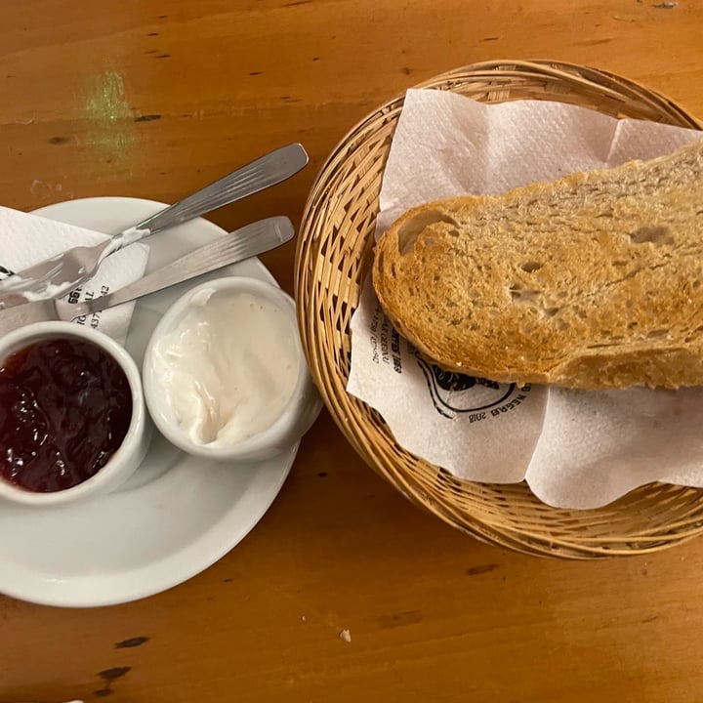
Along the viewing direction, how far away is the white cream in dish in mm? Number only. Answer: 422
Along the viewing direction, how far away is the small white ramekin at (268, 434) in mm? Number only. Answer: 394
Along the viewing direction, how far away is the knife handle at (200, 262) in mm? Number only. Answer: 434
